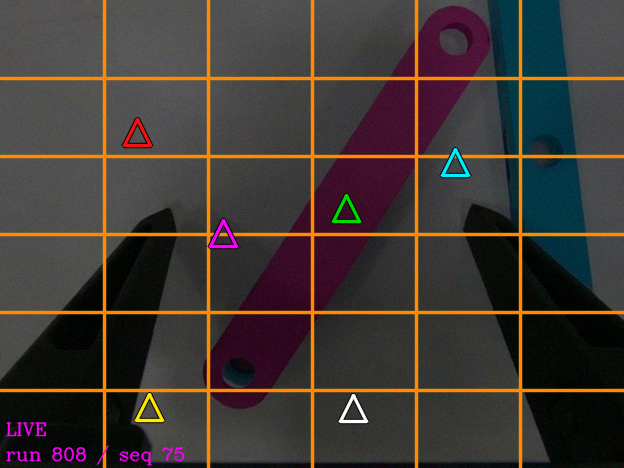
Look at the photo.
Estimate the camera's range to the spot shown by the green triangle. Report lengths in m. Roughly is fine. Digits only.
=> 0.12
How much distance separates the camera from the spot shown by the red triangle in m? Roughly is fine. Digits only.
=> 0.13
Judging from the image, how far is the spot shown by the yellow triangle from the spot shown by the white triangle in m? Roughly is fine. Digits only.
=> 0.06
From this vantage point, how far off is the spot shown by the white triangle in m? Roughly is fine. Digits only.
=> 0.13
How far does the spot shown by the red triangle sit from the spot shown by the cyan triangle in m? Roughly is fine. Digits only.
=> 0.10
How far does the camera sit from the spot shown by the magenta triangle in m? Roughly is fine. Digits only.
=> 0.13
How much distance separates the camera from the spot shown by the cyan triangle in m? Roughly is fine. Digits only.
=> 0.13
